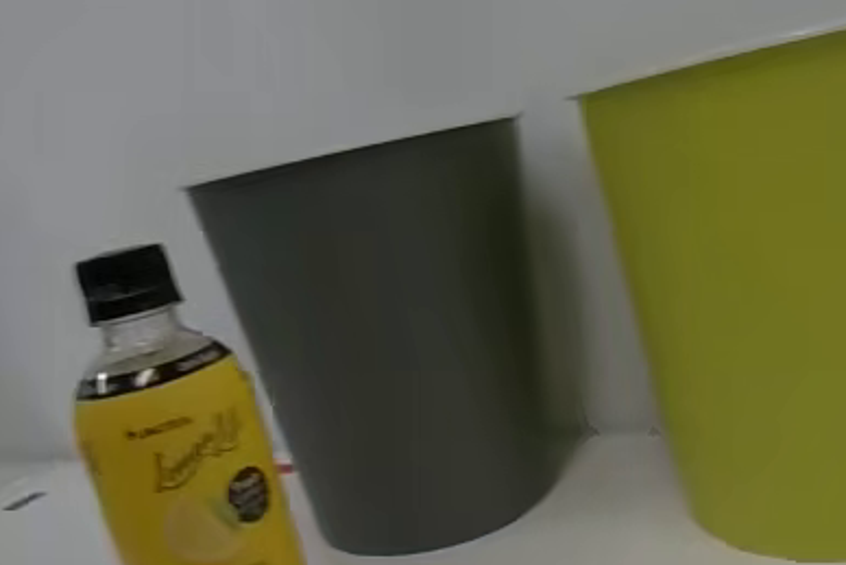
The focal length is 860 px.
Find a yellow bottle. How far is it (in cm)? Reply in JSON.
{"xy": [203, 559], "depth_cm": 28.9}
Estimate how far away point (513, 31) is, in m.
0.543
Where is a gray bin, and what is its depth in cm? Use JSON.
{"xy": [384, 328], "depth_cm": 44.9}
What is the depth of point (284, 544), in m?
0.313
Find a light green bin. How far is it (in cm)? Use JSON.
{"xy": [820, 293], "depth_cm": 35.6}
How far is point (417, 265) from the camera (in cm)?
44.1
